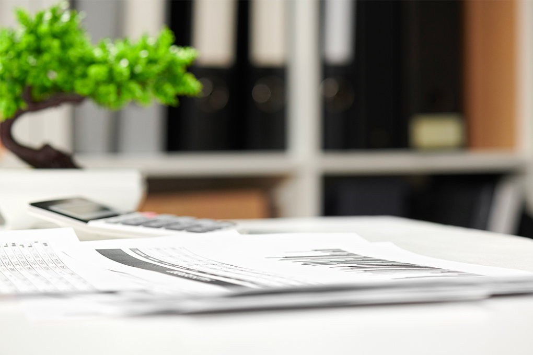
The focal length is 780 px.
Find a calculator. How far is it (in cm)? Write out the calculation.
Position in the image: (117, 221)
Endpoints: (28, 211), (234, 227)
Size in pixels = √((234 − 28)² + (227 − 211)²) = 207 px
Real size ≈ 16.7 cm
Distance = focal length × real size / size in pixels = 780 × 16.7 / 207 = 62.9 cm
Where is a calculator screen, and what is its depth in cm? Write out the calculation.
Position in the image: (78, 209)
Endpoints: (32, 203), (118, 214)
Size in pixels = √((118 − 32)² + (214 − 203)²) = 87 px
Real size ≈ 7.3 cm
Distance = focal length × real size / size in pixels = 780 × 7.3 / 87 = 65.4 cm
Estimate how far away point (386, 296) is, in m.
0.440
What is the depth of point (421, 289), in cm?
44.5
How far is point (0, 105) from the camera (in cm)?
71.6
